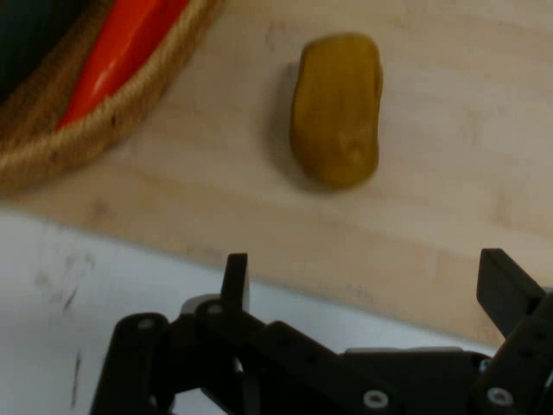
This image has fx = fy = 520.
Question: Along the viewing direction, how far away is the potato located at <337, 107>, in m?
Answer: Estimated at 0.288 m.

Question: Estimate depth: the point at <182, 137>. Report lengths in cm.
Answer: 32.3 cm.

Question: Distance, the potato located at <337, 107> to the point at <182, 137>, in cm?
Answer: About 9.8 cm apart.

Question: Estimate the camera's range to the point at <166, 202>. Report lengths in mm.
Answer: About 307 mm.

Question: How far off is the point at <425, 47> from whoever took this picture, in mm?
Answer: Roughly 350 mm.

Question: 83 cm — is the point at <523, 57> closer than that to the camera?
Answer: Yes

